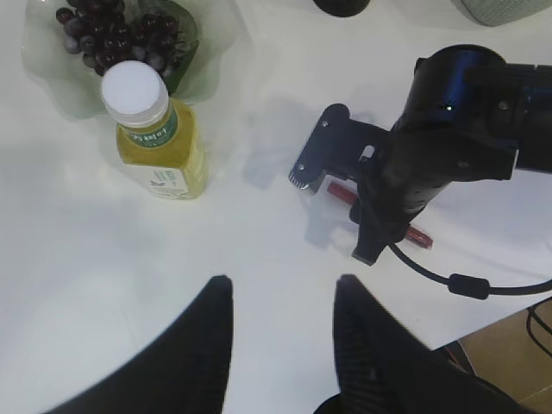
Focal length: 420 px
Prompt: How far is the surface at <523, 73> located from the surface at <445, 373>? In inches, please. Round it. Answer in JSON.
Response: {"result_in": 9}

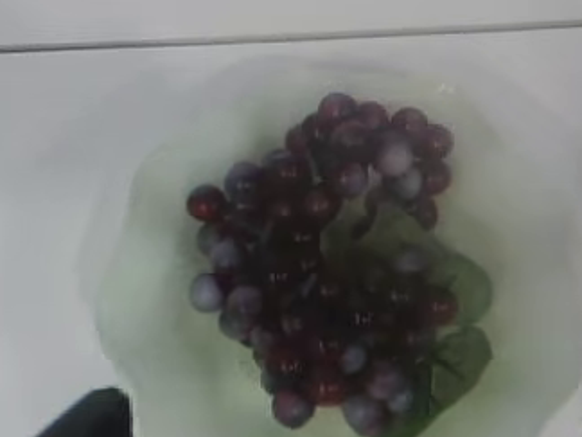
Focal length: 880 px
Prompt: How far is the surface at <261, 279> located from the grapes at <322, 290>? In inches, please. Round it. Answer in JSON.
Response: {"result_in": 1}

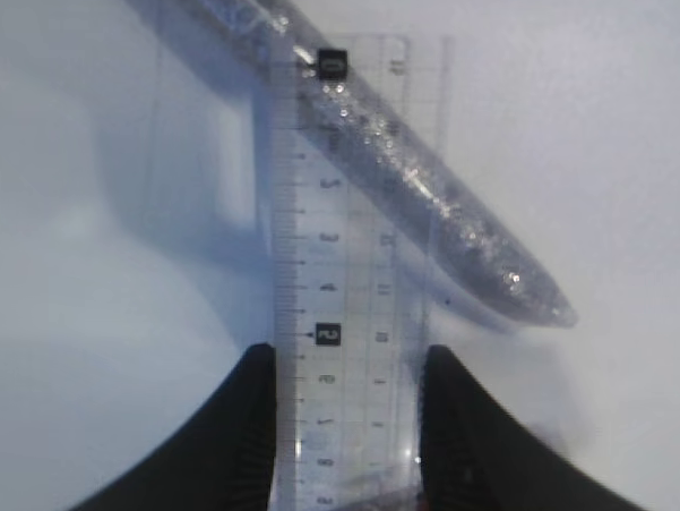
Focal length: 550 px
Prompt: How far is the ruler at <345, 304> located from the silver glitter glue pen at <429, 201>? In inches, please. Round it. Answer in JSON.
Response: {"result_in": 1}

